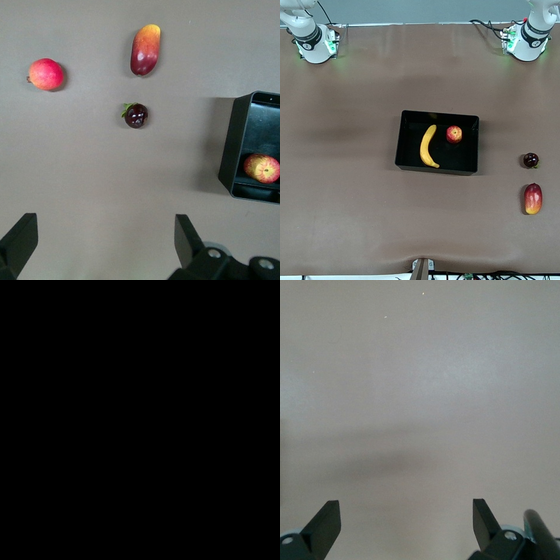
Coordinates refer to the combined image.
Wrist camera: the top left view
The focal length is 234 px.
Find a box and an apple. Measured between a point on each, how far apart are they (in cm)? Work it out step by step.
Box: pixel (266, 126), depth ≈ 60.2 cm
Apple: pixel (262, 168), depth ≈ 55.0 cm
Offset across the image ≈ 11.0 cm
Depth offset = 60.2 - 55.0 = 5.2 cm
Distance = √(offset across the image² + depth offset²) = √(11.0² + 5.2²) = 12.2 cm
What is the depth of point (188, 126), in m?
0.609
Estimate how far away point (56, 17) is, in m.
0.583
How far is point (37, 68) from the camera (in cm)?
53.5
